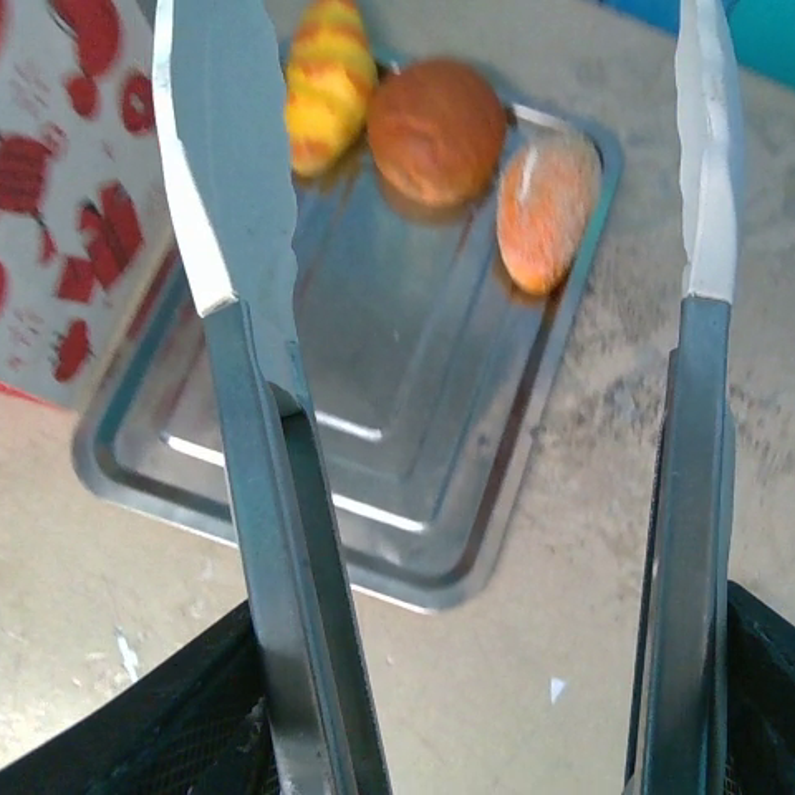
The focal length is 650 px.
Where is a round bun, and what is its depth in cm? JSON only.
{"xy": [434, 115], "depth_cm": 40.6}
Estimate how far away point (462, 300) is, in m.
0.431
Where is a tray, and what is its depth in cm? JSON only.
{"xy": [431, 360], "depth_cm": 41.9}
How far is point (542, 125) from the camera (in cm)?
46.8
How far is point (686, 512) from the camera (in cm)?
8.2
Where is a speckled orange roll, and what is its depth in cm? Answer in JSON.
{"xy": [549, 186], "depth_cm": 40.1}
